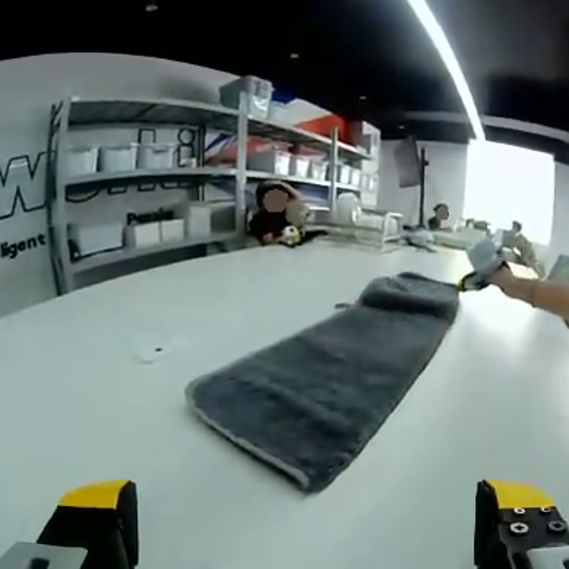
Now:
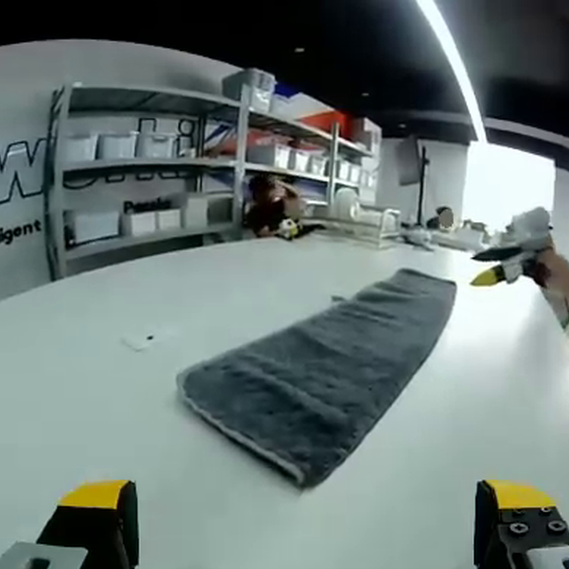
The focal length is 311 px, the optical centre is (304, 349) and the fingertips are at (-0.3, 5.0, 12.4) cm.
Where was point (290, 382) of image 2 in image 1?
[295, 390]
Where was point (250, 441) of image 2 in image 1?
[257, 448]
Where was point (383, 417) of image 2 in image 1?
[387, 421]
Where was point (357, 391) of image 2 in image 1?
[360, 396]
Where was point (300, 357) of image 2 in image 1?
[305, 365]
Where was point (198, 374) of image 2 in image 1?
[207, 384]
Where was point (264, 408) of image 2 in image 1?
[269, 416]
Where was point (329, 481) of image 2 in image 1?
[334, 485]
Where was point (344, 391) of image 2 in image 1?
[347, 397]
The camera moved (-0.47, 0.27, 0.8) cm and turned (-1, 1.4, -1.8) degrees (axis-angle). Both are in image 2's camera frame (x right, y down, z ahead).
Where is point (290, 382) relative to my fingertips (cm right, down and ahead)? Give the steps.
Match in image 1: (295, 390)
Lens distortion: small
Without the rotation = (295, 390) rotated by (1, -1.4, 1.8) degrees = (286, 384)
Shift in x = 286 - 290 = -4 px, too small to triangulate
Depth by eye ≈ 30.3 cm
Right of the camera = (x - centre x) * depth / focal length = (290 - 304) * 30.3 / 311 = -1.4 cm
Down from the camera = (y - centre y) * depth / focal length = (382 - 349) * 30.3 / 311 = 3.2 cm
From the fingertips = (right, down, depth) - fingertips = (-1.4, 3.2, 30.3) - (-0.3, 5.0, 12.4) = (-1.1, -1.8, 17.9) cm
Would the fingertips close on that exact spot? no
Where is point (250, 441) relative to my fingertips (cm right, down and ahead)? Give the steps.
Match in image 1: (257, 448)
Lens distortion: small
Without the rotation = (257, 448) rotated by (1, -1.4, 1.8) degrees = (246, 441)
Shift in x = 246 - 250 = -4 px, too small to triangulate
Depth by eye ≈ 22.7 cm
Right of the camera ≈ -4.1 cm
Down from the camera ≈ 7.0 cm
From the fingertips = (right, down, depth) - fingertips = (-4.1, 7.0, 22.7) - (-0.3, 5.0, 12.4) = (-3.8, 2.0, 10.3) cm
Would the fingertips close on that exact spot? no
